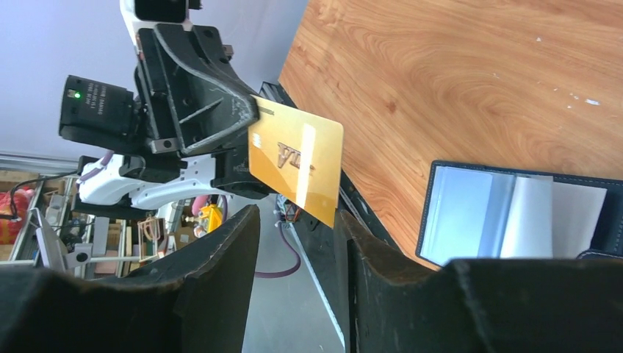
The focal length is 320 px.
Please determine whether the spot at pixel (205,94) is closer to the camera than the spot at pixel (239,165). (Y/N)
Y.
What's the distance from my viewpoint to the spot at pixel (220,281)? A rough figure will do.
Roughly 8 cm.
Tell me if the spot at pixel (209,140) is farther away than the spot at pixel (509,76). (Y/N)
N.
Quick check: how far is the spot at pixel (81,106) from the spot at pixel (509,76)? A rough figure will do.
Roughly 37 cm.
